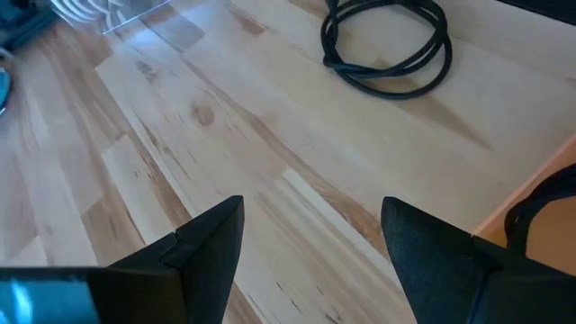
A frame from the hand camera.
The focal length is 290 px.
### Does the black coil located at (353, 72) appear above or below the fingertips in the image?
above

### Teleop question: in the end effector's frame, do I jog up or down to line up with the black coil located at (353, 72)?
up

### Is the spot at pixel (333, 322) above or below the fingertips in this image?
below

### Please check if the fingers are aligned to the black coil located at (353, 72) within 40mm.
no

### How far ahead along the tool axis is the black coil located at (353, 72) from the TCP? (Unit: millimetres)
163mm

